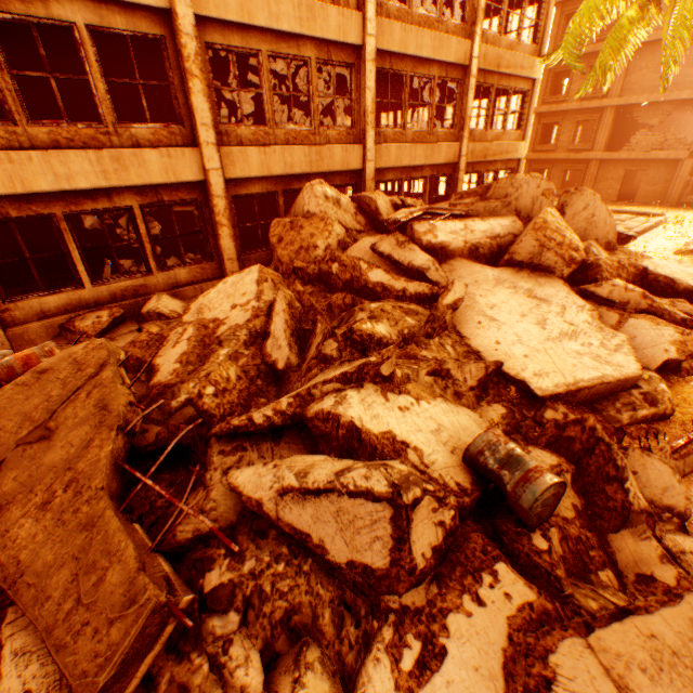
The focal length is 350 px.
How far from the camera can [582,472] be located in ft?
13.6

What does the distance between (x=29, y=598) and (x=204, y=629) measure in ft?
4.24

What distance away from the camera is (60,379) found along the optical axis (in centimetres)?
405

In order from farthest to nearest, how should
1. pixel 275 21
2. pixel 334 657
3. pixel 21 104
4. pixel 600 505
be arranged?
pixel 275 21 > pixel 21 104 > pixel 600 505 > pixel 334 657

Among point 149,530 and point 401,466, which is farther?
point 149,530

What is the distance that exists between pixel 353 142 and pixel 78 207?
293 inches

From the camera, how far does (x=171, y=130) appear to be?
7.54 metres

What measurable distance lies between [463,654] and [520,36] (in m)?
19.0

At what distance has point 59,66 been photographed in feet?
36.7

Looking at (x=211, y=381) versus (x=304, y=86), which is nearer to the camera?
(x=211, y=381)

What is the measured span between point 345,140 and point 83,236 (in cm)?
1053

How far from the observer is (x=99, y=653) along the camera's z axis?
7.31 feet

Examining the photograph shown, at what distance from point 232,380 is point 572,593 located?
3987 mm

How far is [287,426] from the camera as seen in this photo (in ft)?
13.3

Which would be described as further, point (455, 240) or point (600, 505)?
point (455, 240)

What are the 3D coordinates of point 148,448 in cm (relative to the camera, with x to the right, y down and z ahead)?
(-234, 121, 410)

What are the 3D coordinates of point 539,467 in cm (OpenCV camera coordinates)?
(187, 117, 335)

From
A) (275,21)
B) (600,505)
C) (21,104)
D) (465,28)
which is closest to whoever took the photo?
(600,505)

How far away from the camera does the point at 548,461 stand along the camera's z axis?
399 centimetres

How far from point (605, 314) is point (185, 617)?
321 inches

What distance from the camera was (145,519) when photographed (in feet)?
12.5

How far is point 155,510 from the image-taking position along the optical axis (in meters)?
3.88

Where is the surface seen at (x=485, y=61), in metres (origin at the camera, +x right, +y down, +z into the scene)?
(5.07, -10.39, 12.62)
